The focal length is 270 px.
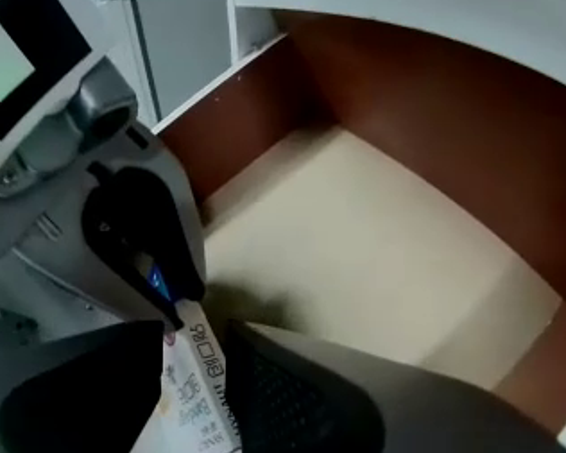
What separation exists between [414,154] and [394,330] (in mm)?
128

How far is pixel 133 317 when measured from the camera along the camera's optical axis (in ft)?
0.41

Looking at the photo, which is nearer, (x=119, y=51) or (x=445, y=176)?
(x=445, y=176)

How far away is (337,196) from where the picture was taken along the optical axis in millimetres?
241

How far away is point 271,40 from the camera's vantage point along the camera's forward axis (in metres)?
0.21

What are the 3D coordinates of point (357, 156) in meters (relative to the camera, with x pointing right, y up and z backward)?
(0.070, 0.063, -0.252)

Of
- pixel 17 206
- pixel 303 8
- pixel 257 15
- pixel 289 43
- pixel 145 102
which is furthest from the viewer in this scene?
pixel 145 102

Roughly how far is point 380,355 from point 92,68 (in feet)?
0.76

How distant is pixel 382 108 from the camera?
20.2 centimetres

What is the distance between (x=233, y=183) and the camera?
11.12 inches

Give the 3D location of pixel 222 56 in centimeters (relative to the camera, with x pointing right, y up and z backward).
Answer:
(-12.2, 40.1, -55.4)

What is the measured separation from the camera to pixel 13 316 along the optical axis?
0.10m

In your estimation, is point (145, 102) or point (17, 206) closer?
point (17, 206)

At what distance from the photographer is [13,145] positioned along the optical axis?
0.06m

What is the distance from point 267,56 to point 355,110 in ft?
0.30

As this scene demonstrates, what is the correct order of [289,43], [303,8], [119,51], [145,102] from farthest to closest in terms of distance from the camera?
[145,102]
[119,51]
[289,43]
[303,8]

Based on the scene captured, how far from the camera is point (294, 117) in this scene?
0.923 ft

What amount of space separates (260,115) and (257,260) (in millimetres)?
139

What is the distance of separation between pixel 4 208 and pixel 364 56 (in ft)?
0.77

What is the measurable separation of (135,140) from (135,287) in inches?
3.23

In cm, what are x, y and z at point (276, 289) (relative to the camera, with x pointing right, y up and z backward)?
(-0.4, -5.0, -21.8)

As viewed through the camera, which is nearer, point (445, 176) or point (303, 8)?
point (303, 8)

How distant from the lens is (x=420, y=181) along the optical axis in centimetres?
22.3
